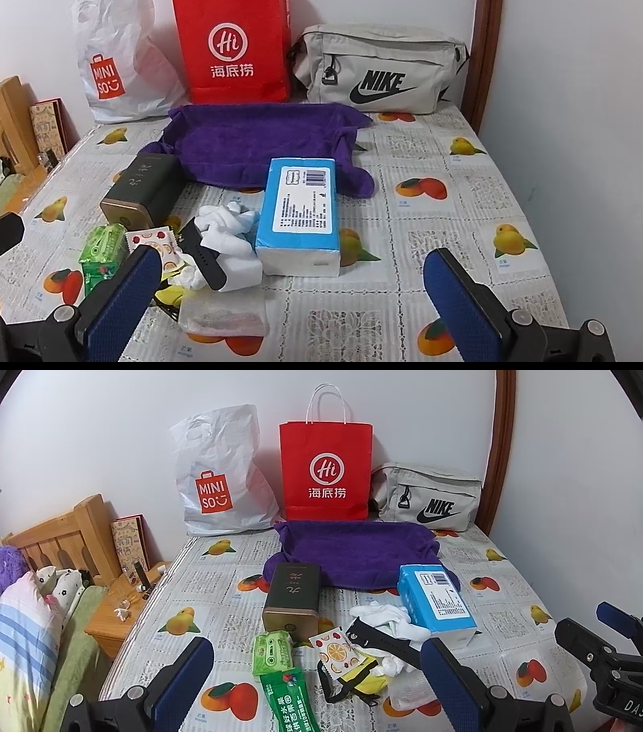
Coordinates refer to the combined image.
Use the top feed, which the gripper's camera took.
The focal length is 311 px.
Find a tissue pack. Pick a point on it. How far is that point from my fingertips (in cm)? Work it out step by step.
Where the fingertips would meet: at (295, 244), depth ≈ 12.9 cm
Tissue pack: at (300, 216), depth ≈ 34.4 cm
Forward = object depth − fingertip depth = 34.4 − 12.9 = 21.5 cm
Right of the fingertips ≈ 0.8 cm
Down from the fingertips ≈ 2.7 cm
Straight-line distance = √(forward² + right² + down²) = √(21.5² + 0.8² + 2.7²) = 21.7 cm
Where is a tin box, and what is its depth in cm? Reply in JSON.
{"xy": [140, 190], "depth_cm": 38.4}
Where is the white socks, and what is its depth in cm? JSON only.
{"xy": [229, 240], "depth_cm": 30.6}
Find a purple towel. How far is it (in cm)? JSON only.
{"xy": [255, 142], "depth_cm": 56.9}
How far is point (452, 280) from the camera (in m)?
0.09
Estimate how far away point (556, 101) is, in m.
0.43
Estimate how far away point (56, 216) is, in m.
0.42
